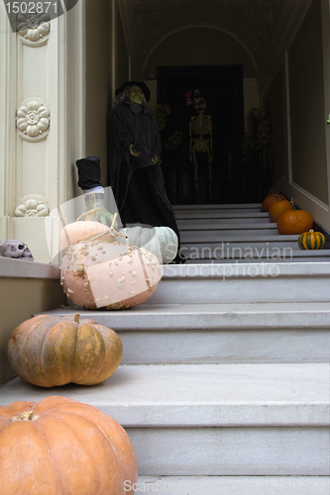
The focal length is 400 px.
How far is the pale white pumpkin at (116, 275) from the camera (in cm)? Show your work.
Endpoints: (60, 274), (161, 274)
Real span ≈ 37.2 cm
Span in pixels = 161 − 60 = 101 px
Distance from the camera = focal length × real span ÷ span in pixels = 400 × 37.2 ÷ 101 = 147.3 cm
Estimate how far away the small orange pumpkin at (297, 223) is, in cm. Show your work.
Endpoints: (277, 222), (313, 222)
Real span ≈ 36.0 cm
Span in pixels = 313 − 277 = 36 px
Distance from the camera = focal length × real span ÷ span in pixels = 400 × 36.0 ÷ 36 = 400.0 cm
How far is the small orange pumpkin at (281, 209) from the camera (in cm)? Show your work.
Endpoints: (270, 219), (290, 202)
Real span ≈ 30.0 cm
Span in pixels = √((290 − 270)² + (219 − 202)²) = 26 px
Distance from the camera = focal length × real span ÷ span in pixels = 400 × 30.0 ÷ 26 = 461.5 cm
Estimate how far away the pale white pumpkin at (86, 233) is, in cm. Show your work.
Endpoints: (60, 247), (108, 227)
Real span ≈ 23.2 cm
Span in pixels = √((108 − 60)² + (247 − 227)²) = 52 px
Distance from the camera = focal length × real span ÷ span in pixels = 400 × 23.2 ÷ 52 = 178.5 cm
